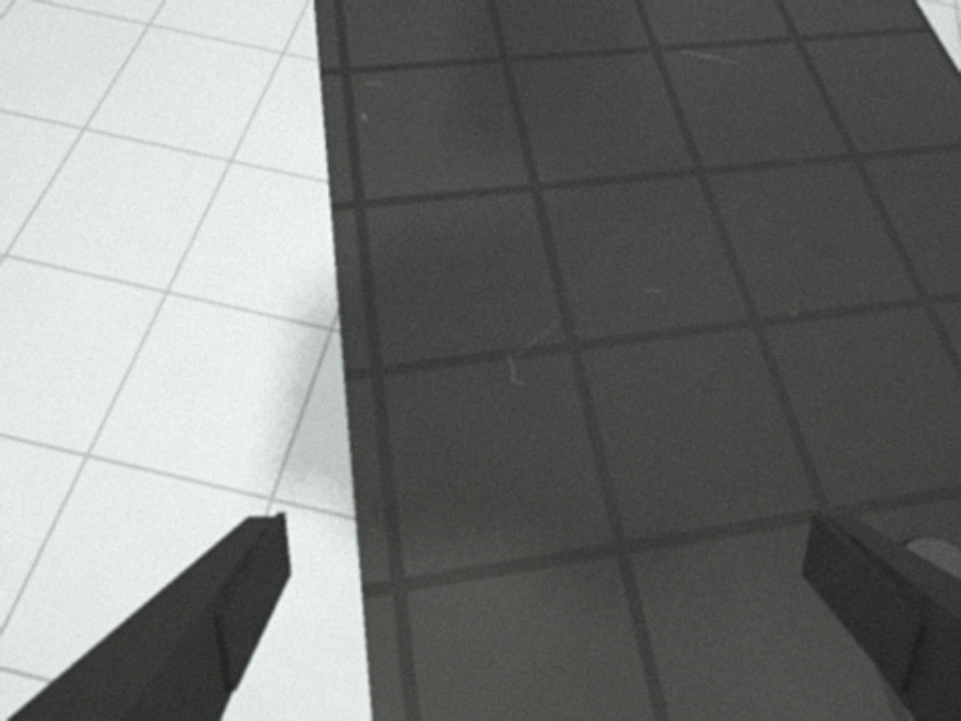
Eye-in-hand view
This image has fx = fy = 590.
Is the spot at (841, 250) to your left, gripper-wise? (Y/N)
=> N.
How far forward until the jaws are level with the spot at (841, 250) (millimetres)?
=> 83 mm.
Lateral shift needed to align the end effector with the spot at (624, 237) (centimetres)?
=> Right: 2.9 cm.
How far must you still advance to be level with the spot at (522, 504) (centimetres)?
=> 3.3 cm.
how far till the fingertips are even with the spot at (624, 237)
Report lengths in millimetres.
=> 82 mm.
